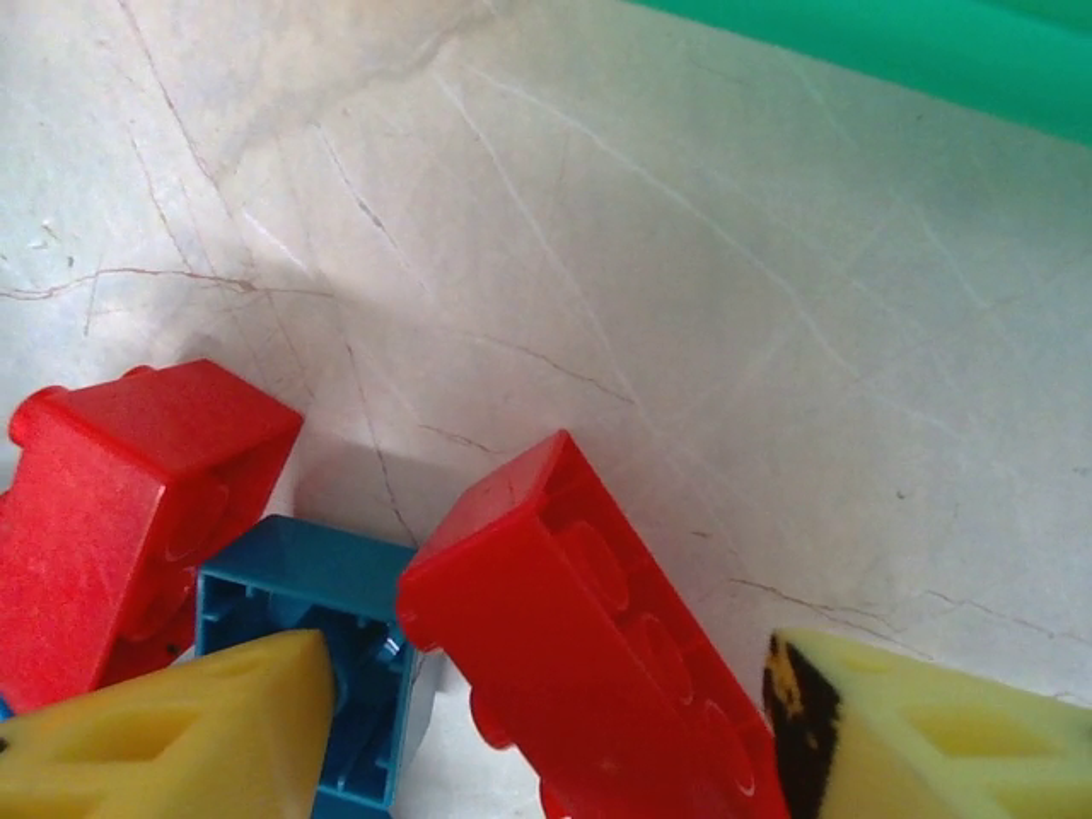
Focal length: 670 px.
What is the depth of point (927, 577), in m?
0.10
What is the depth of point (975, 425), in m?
0.09
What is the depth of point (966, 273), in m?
0.09
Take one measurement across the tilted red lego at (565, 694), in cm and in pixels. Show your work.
Actual size ≈ 3.2 cm
Opposite edges: (491, 746), (688, 611)
Size in pixels = sqrt((688 - 491)^2 + (746 - 611)^2) = 239 px
